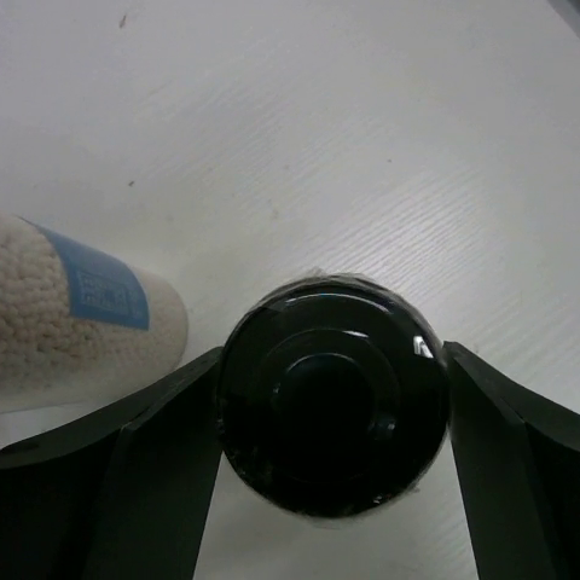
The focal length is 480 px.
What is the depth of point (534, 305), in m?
0.222
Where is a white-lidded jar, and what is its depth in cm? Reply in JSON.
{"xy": [67, 325], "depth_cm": 13.1}
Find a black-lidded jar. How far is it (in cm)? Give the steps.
Location: (332, 404)
Endpoints: (327, 275), (338, 516)
Size in the image = √((338 − 327)² + (516 − 275)²) = 241 px
Actual size ≈ 5.6 cm
Depth = focal length × actual size ÷ size in the image = 480 × 5.6 ÷ 241 = 11.2 cm
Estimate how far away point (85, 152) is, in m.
0.236
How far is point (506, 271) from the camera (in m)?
0.225
